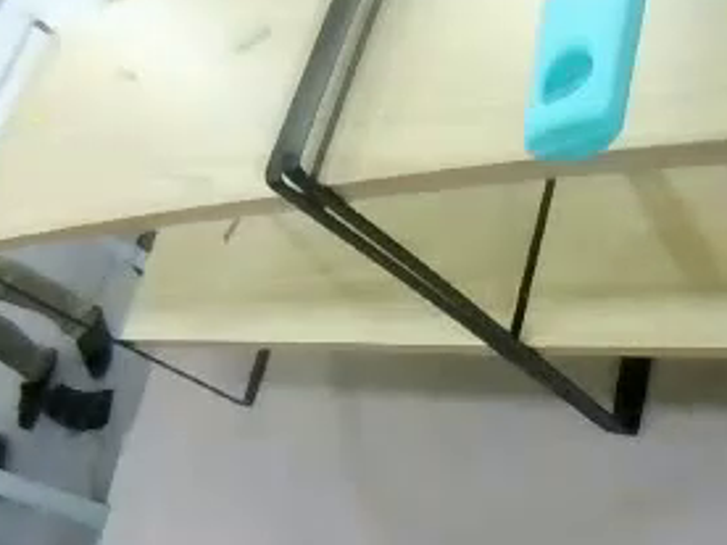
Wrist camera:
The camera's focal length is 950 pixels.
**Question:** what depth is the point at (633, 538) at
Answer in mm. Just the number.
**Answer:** 611

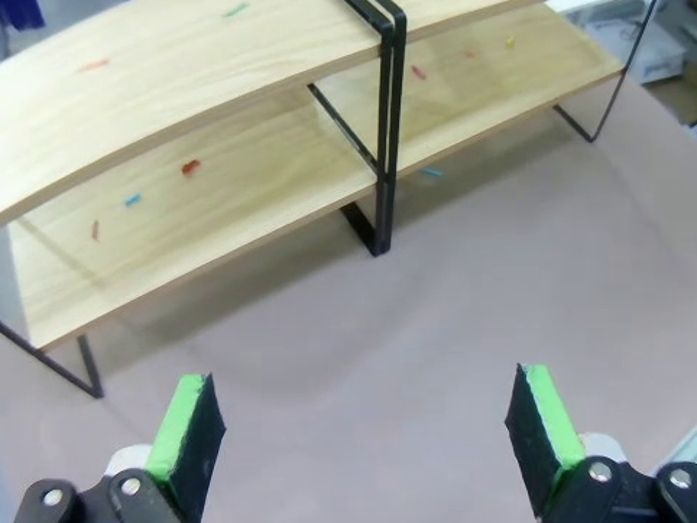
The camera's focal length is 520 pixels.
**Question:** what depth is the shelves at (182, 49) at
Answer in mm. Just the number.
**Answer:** 386

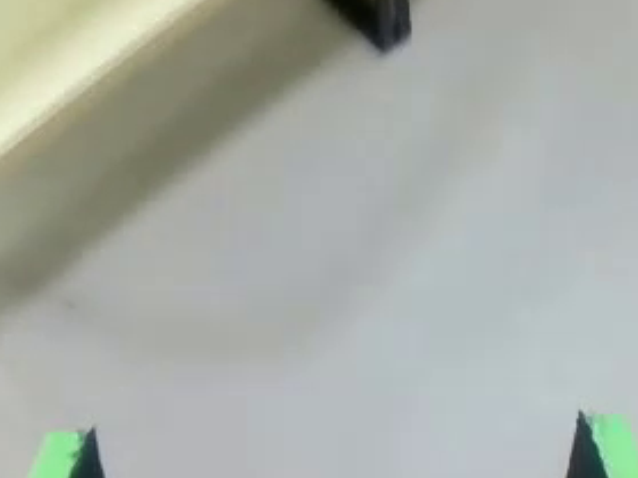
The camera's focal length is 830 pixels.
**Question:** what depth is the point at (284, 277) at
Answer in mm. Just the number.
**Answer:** 498

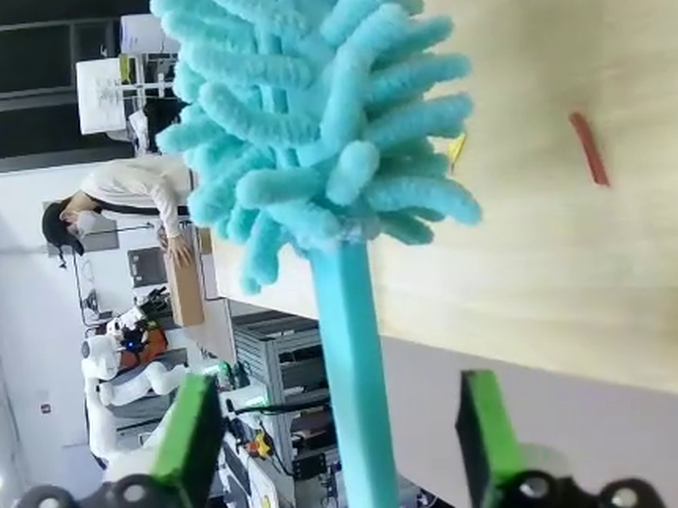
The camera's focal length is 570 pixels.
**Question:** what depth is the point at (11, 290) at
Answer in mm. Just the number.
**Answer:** 5596

